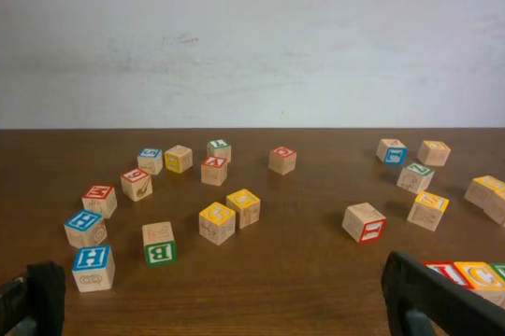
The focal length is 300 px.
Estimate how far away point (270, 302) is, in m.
0.276
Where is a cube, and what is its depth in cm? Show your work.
Pixel: (94, 261)
Opposite edges: (90, 247), (96, 290)
Size in pixels = sqrt((96 - 90)**2 + (290 - 247)**2) = 43 px
Actual size ~ 4.0 cm
Distance = focal length * actual size / size in pixels = 300 * 4.0 / 43 = 27.9 cm
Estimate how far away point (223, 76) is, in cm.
57.1
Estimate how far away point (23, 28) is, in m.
0.527
